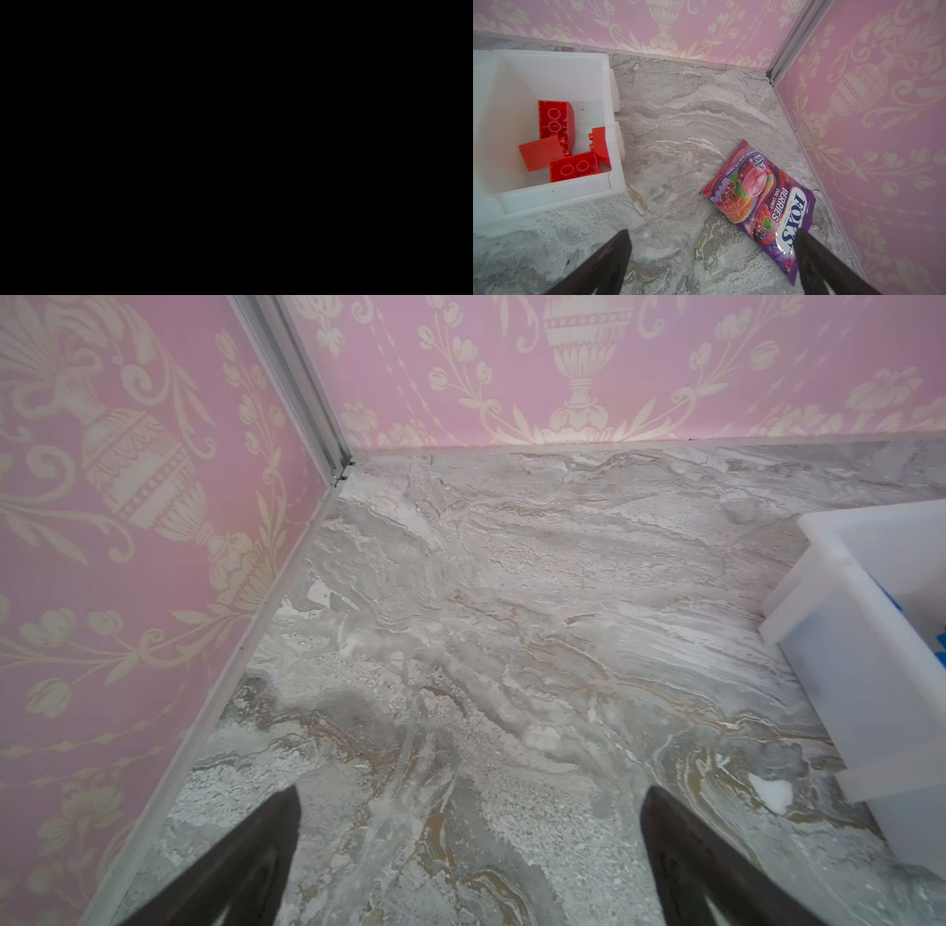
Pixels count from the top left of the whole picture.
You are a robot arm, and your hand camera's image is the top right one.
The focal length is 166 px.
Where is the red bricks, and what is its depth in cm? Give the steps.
Location: (557, 142)
Endpoints: (538, 140), (546, 166)
Size in the image = √((546 - 538)² + (166 - 140)²) = 27 px
True size ≈ 3.2 cm
Depth = focal length · true size / size in the image = 166 · 3.2 / 27 = 19.7 cm
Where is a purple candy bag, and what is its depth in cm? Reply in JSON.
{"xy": [762, 206], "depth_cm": 23.2}
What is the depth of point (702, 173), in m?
0.271
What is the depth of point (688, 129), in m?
0.307
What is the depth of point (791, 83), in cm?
46.5
